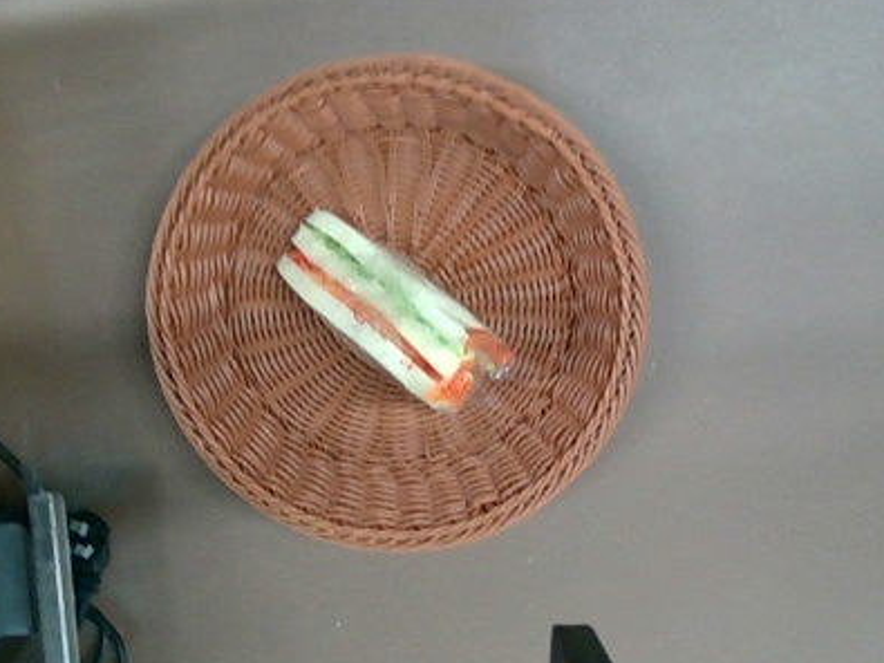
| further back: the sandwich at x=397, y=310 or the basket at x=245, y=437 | The basket. |
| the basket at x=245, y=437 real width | 0.294 m. |
